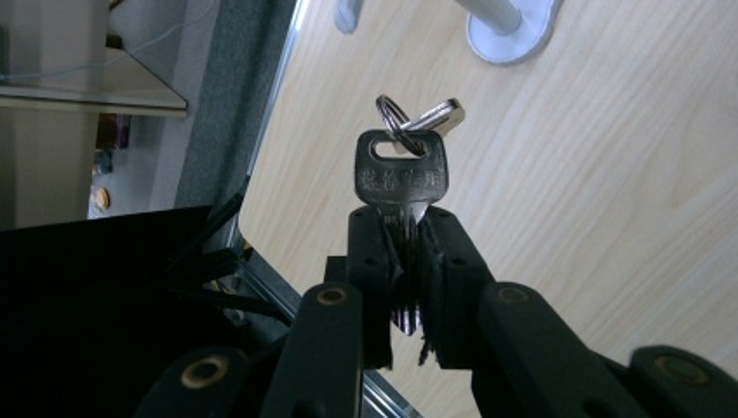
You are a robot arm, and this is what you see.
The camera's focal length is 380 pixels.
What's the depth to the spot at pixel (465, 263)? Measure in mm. 78 millimetres
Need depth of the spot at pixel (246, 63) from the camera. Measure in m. 1.245 metres
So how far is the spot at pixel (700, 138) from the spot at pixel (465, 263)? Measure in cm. 24.4 centimetres
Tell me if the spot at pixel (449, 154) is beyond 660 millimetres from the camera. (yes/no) no
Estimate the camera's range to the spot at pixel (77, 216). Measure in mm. 1358 millimetres
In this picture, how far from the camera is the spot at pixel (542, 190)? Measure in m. 0.282 metres
